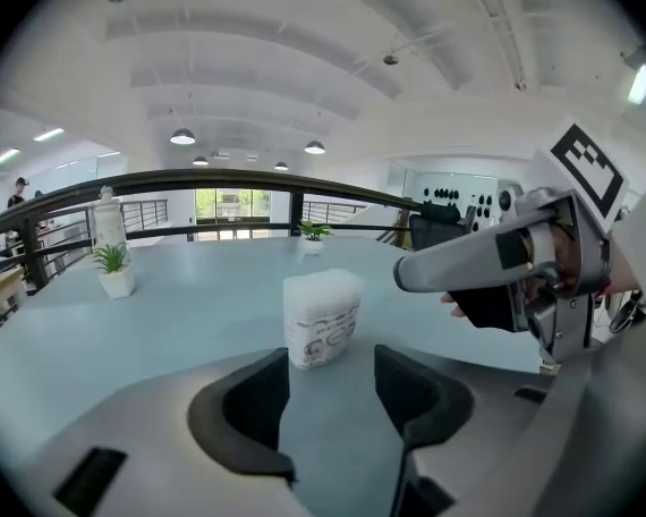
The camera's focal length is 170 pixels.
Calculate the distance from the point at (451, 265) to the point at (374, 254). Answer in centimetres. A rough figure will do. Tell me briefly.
The straight-line distance between the point at (451, 265) and the point at (374, 254) is 51 centimetres.
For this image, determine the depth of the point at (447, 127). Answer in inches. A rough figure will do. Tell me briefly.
In camera coordinates, the point at (447, 127) has a depth of 91 inches.
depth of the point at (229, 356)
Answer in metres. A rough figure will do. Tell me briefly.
The camera sees the point at (229, 356) at a depth of 0.14 metres.
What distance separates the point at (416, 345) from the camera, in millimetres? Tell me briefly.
The distance from the camera to the point at (416, 345) is 178 millimetres.
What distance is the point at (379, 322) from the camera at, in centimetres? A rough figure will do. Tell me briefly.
From the viewpoint of this photo, the point at (379, 322) is 22 centimetres away.
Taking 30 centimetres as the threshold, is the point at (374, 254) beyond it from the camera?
yes
